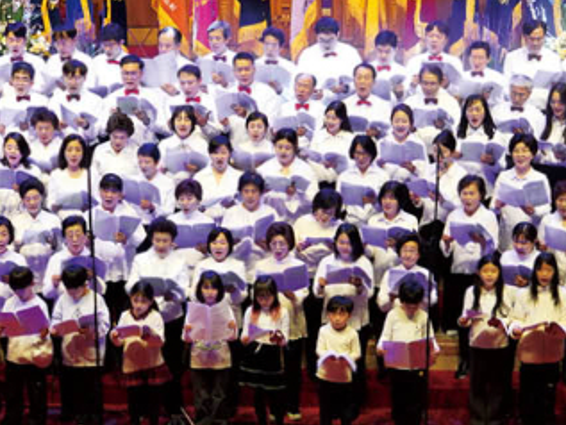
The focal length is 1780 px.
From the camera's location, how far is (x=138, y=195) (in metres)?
10.4

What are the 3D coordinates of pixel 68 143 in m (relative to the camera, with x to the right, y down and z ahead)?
(-1.26, -0.40, 10.40)

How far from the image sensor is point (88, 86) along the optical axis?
1213 cm

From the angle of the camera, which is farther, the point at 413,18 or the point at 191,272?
the point at 413,18

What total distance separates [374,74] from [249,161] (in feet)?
3.74

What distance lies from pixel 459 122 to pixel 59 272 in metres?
2.85

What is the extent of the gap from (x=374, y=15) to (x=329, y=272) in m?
6.84

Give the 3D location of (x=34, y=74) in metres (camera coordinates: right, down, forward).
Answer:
(-1.66, -0.93, 11.91)

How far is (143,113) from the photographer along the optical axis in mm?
11263

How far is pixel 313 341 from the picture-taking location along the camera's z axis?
402 inches

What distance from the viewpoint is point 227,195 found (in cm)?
1038

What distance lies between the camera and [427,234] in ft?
33.9

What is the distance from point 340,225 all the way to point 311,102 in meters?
1.90

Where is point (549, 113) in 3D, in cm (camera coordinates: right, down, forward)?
(163, -61, 1101)

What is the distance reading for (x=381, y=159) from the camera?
10.7 metres

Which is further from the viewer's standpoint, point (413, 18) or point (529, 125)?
point (413, 18)

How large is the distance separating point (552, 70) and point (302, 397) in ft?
10.2

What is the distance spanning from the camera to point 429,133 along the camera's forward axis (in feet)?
36.2

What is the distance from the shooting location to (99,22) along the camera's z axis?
16943 millimetres

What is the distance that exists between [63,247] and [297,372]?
58.4 inches

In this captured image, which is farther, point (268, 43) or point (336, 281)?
point (268, 43)

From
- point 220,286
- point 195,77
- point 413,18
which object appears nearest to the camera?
point 220,286

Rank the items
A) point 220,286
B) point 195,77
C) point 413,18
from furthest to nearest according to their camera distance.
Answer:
point 413,18, point 195,77, point 220,286
